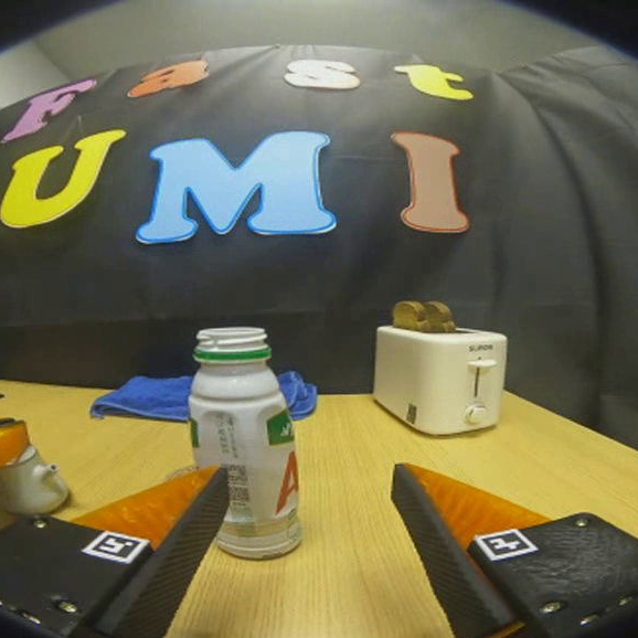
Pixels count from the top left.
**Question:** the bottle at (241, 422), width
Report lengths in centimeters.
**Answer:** About 5.3 centimeters.

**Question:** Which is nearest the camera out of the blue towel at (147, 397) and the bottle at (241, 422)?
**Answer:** The bottle.

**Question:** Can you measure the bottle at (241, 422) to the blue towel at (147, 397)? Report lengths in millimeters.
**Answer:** About 401 millimeters.

